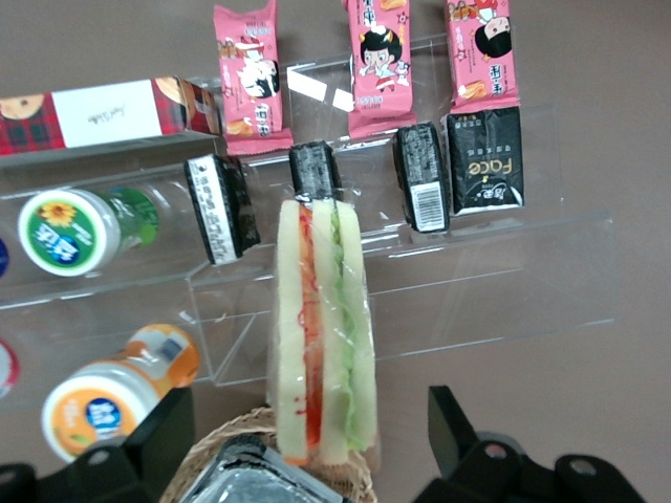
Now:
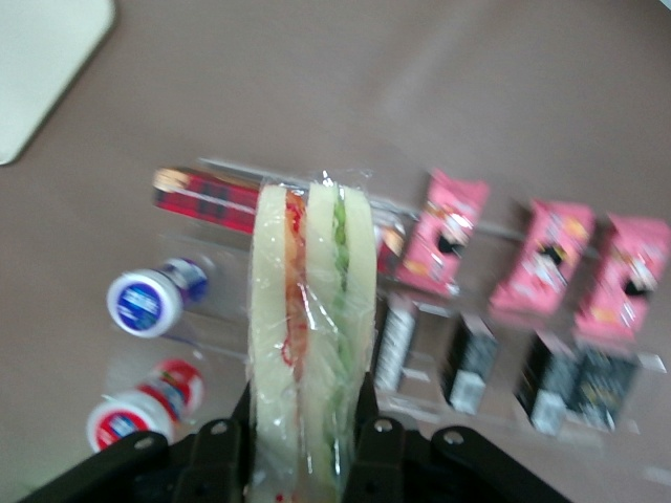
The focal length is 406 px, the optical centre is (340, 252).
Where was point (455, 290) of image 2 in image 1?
hidden
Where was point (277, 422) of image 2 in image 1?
moved
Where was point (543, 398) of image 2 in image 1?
[415, 191]
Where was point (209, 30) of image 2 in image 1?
out of view
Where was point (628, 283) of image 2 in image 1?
[483, 40]
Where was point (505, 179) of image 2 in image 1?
[317, 0]
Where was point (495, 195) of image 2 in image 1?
[314, 24]
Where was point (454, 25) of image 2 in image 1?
out of view
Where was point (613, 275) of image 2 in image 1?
[463, 37]
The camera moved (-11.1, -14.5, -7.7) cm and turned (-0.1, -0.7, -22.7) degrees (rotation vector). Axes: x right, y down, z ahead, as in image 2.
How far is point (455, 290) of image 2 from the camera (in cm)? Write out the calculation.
Match in image 1: hidden, so can't triangulate
Depth ~ 47.3 cm
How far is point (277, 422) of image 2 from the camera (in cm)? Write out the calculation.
Match in image 1: it moved, so can't triangulate
Depth ~ 12.1 cm
